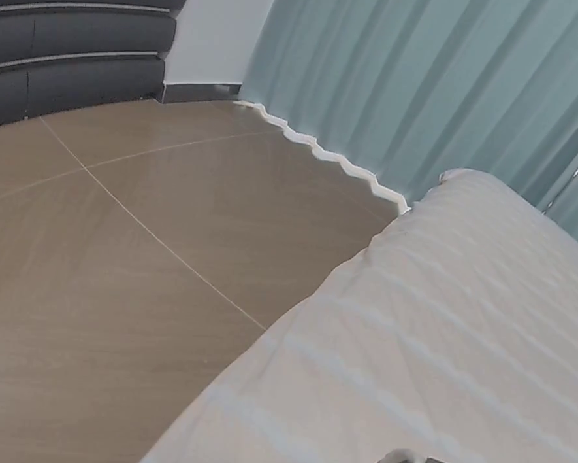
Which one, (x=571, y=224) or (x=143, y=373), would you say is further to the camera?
(x=571, y=224)

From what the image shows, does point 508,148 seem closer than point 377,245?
No

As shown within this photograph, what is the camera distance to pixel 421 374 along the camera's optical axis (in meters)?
0.26

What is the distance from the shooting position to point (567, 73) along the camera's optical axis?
972mm

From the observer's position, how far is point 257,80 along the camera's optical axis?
1.86 meters

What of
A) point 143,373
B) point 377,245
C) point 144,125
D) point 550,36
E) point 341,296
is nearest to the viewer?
point 341,296

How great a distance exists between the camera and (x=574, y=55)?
0.93m

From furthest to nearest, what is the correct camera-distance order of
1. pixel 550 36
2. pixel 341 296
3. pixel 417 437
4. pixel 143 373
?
pixel 550 36, pixel 143 373, pixel 341 296, pixel 417 437

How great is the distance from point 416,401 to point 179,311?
638mm

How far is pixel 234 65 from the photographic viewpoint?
177.9cm

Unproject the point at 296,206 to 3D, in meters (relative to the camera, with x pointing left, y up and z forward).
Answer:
(-0.024, 0.092, 1.288)

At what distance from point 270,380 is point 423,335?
160 millimetres

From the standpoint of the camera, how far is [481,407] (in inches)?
9.60

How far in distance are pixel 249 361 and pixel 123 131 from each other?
1290 millimetres

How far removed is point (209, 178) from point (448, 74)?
102.4cm

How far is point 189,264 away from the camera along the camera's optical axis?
0.90 metres

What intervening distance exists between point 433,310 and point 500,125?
4.020 feet

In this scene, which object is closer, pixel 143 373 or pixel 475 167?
pixel 143 373

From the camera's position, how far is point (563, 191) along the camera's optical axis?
106.3 centimetres

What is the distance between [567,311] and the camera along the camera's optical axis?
437 mm

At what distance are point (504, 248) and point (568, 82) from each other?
3.255ft

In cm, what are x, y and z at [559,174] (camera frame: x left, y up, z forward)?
(-105.2, 28.1, 108.1)

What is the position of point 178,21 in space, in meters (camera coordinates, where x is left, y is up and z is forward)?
(0.523, 0.885, 1.429)
